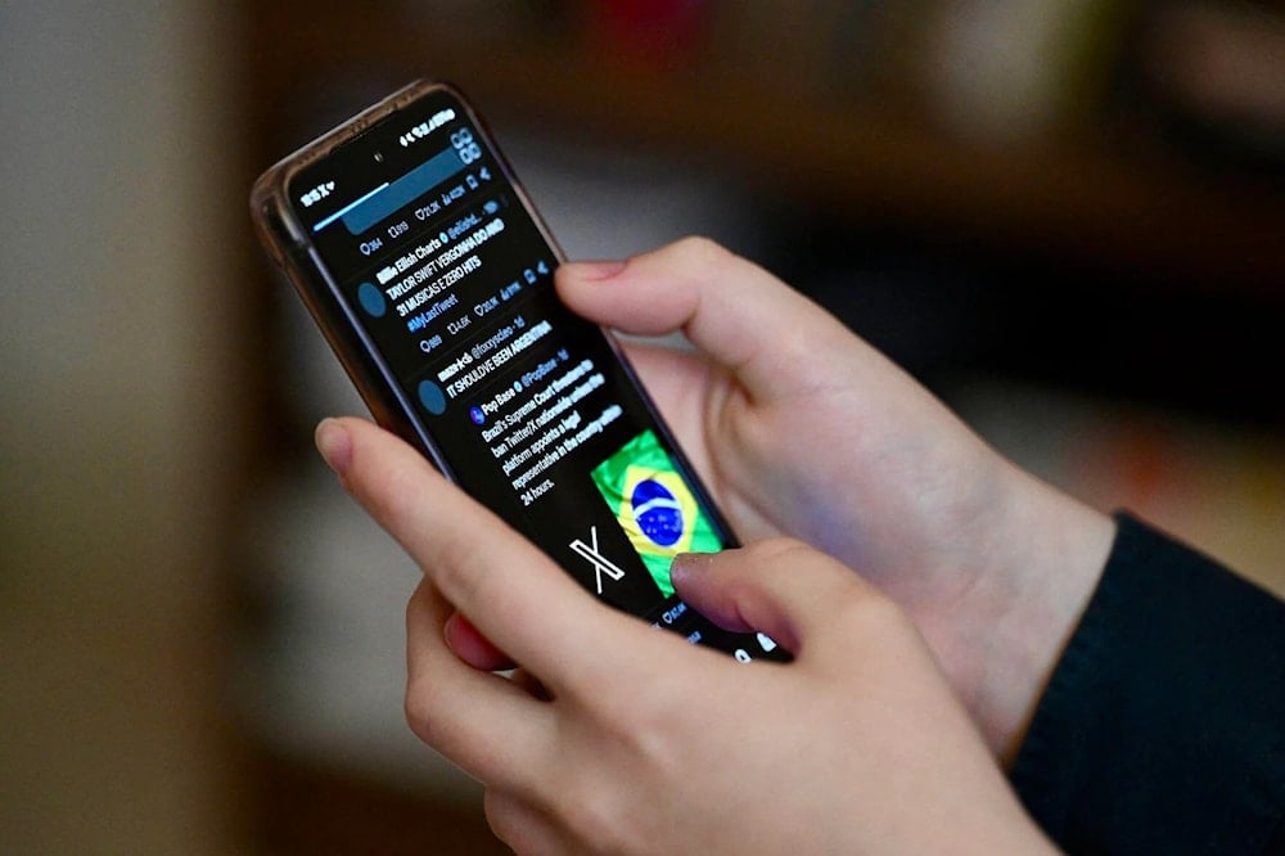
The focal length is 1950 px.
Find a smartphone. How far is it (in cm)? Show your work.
Location: (487, 348)
Edges: (323, 138), (739, 657)
Span in the image = √((739 − 323)² + (657 − 138)²) = 665 px
True span ≈ 13.8 cm
Distance = focal length × true span ÷ span in the image = 1950 × 13.8 ÷ 665 = 40.5 cm
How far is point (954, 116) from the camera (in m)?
0.549
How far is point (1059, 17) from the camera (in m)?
0.552
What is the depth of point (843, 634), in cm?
34.4
